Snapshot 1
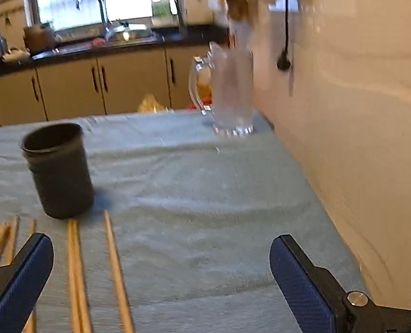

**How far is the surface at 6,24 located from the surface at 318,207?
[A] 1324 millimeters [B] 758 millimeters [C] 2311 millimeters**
C

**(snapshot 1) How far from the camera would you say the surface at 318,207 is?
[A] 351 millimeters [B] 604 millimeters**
A

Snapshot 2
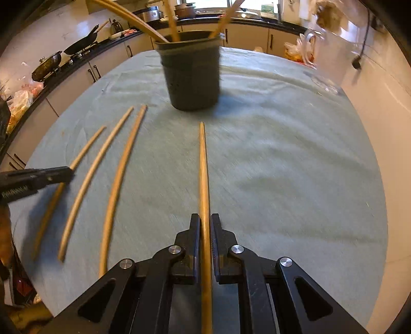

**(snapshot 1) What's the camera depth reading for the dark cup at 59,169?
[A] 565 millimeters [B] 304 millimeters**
B

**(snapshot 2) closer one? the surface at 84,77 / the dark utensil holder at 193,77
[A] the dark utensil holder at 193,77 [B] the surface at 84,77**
A

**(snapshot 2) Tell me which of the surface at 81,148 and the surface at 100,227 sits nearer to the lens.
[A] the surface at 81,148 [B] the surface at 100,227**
B

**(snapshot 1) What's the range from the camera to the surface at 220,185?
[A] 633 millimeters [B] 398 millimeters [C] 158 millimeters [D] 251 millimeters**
B

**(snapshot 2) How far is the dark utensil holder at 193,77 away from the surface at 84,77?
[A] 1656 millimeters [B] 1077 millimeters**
B

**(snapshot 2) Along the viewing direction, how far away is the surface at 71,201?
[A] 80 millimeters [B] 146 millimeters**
B

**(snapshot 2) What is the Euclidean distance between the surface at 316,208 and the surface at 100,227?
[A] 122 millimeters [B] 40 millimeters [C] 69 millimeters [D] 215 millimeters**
D

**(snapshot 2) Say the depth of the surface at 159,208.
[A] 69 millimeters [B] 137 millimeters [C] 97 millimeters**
B

